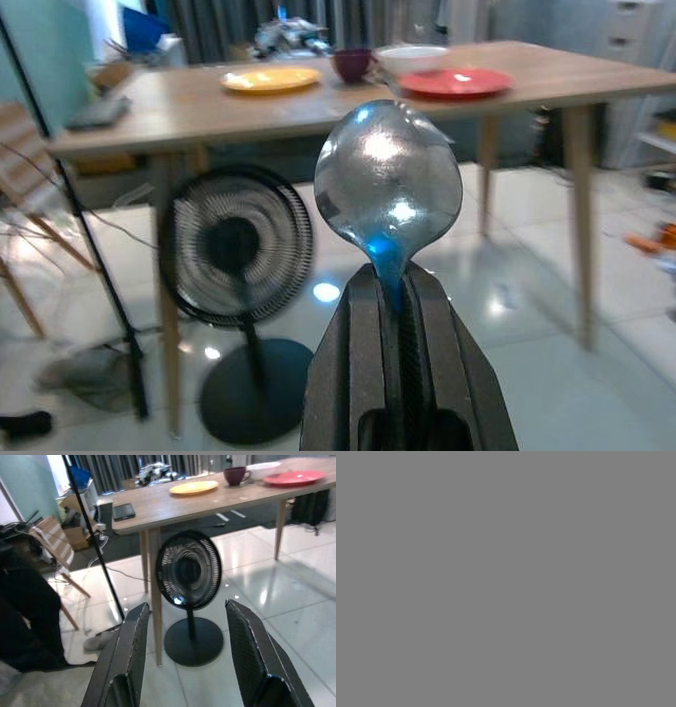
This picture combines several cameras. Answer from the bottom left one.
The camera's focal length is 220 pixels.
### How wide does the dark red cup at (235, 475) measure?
~0.063 meters

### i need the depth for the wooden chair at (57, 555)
~1.112 meters

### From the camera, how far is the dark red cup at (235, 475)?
~0.848 meters

